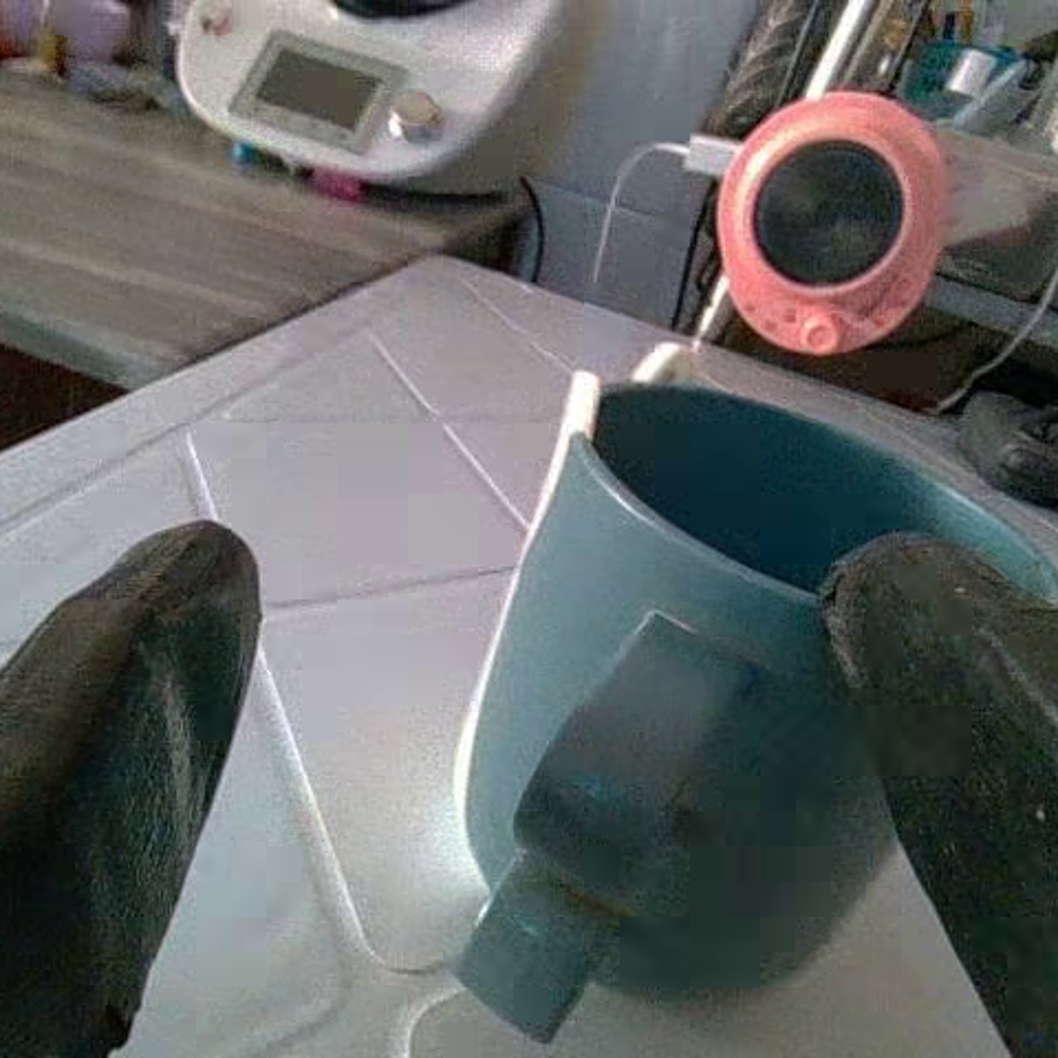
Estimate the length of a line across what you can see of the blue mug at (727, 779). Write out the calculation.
Physical span ≈ 11.0 cm
Endpoints: (661, 992), (838, 431)
Span in the image = √((838 - 661)² + (992 - 431)²) = 588 px
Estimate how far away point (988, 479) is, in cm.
47.3
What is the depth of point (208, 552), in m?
0.090
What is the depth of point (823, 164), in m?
0.501
